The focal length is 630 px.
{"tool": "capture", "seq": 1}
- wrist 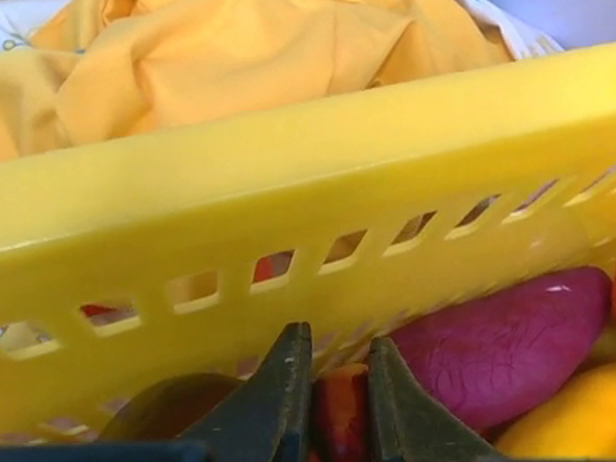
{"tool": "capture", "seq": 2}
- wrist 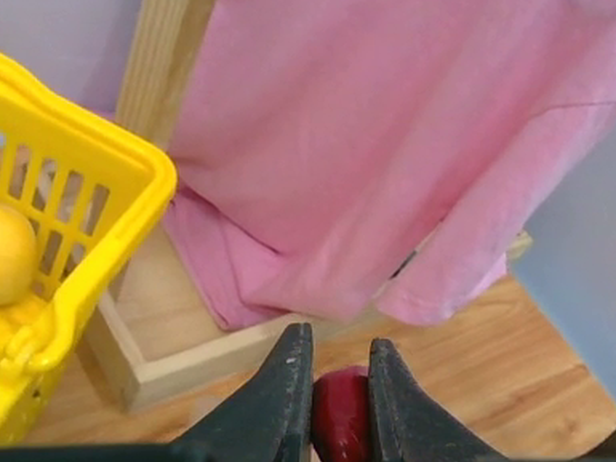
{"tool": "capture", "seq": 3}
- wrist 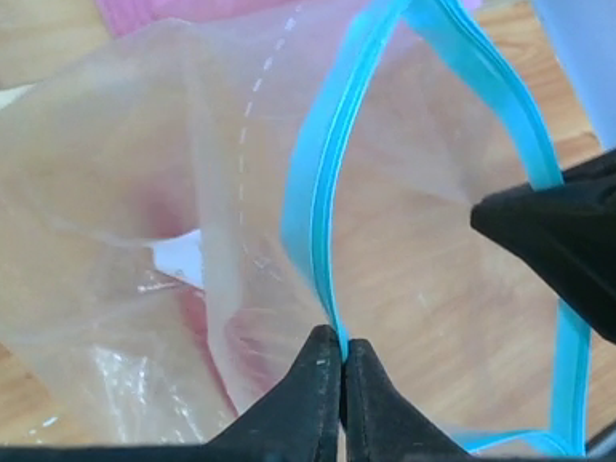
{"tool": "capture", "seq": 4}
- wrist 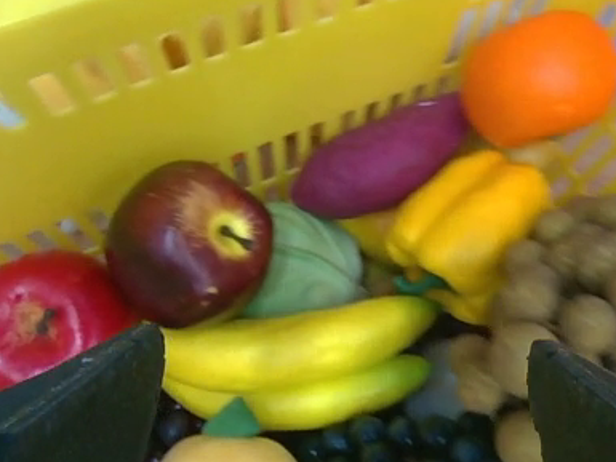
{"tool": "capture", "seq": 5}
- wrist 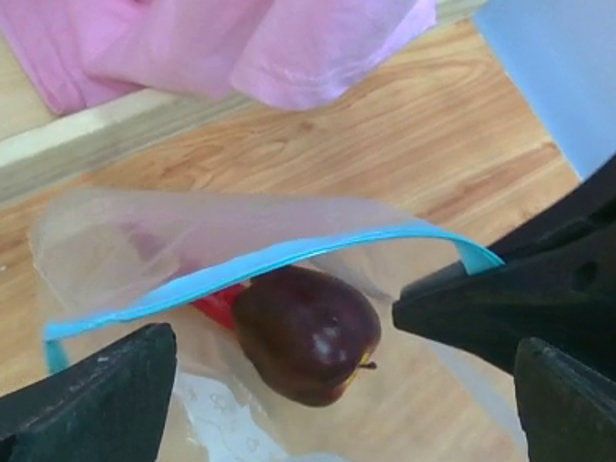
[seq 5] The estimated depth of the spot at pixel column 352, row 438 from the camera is 430mm.
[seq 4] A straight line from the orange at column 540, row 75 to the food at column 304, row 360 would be 173mm long.
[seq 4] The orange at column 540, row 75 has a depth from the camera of 287mm.
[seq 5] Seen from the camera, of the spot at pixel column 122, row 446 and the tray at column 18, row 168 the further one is the tray at column 18, row 168.
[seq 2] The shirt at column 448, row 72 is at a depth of 421mm.
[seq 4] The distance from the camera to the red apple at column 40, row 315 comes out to 291mm.
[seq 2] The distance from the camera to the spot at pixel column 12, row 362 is 241mm.
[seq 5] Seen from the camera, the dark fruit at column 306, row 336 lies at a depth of 335mm.
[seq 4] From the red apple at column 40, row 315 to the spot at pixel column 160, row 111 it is 110mm.
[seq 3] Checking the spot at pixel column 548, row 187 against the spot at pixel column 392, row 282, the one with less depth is the spot at pixel column 548, row 187.
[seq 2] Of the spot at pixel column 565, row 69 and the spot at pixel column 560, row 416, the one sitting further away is the spot at pixel column 560, row 416.
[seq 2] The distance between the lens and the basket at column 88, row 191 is 368mm.
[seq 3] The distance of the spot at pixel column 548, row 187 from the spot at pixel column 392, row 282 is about 290mm.
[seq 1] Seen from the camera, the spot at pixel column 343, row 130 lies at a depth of 95mm.
